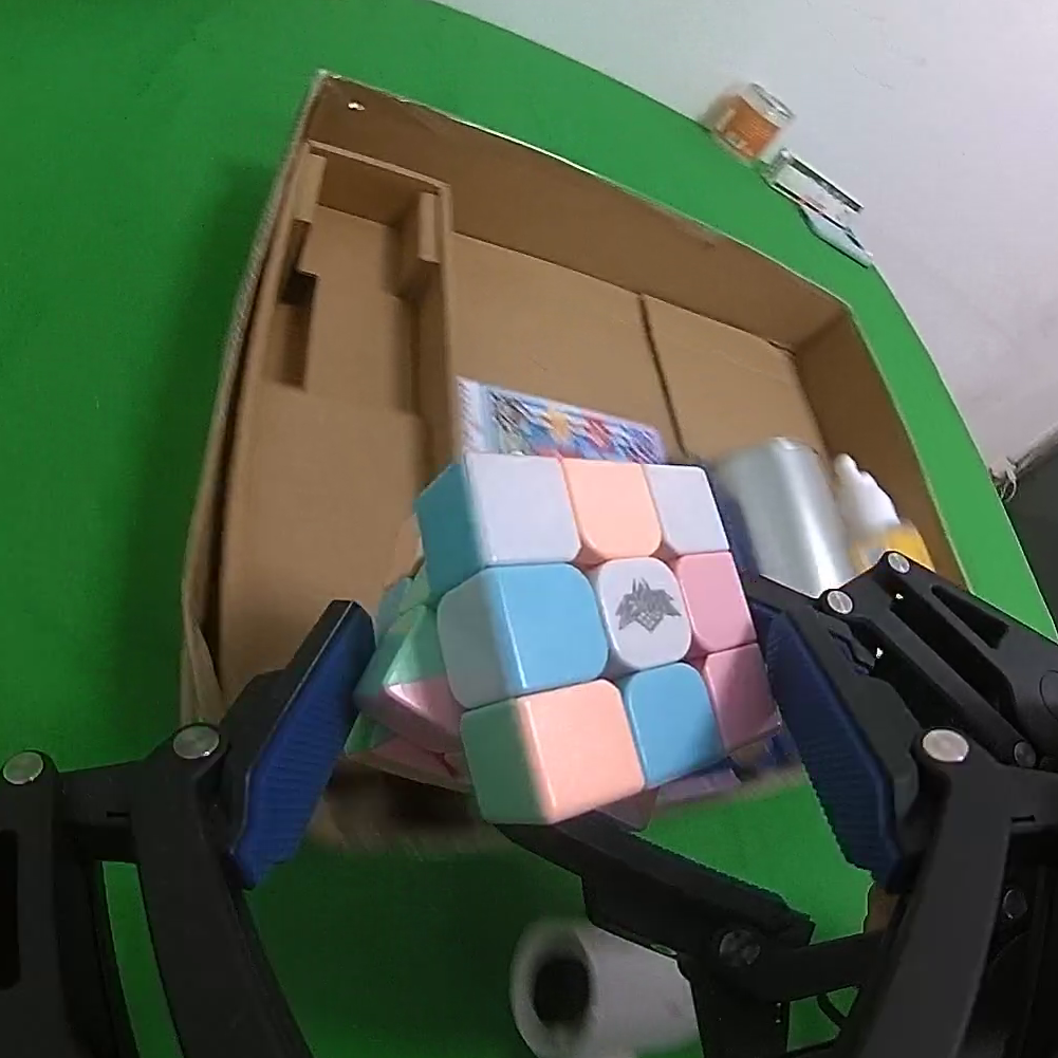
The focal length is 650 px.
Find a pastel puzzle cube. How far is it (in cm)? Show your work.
Pixel: (587, 634)
Edges: (440, 648), (598, 610)
Span in pixels = √((598 − 440)² + (648 − 610)²) = 163 px
Real span ≈ 2.6 cm
Distance = focal length × real span ÷ span in pixels = 650 × 2.6 ÷ 163 = 10.4 cm
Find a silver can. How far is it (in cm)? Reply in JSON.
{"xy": [777, 518], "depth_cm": 29.7}
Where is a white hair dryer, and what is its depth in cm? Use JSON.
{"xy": [597, 994], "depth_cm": 15.9}
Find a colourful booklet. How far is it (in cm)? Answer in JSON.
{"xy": [555, 433], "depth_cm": 30.4}
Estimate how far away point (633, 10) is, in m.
0.75
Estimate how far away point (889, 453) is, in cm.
46.3
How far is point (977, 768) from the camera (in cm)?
6.5
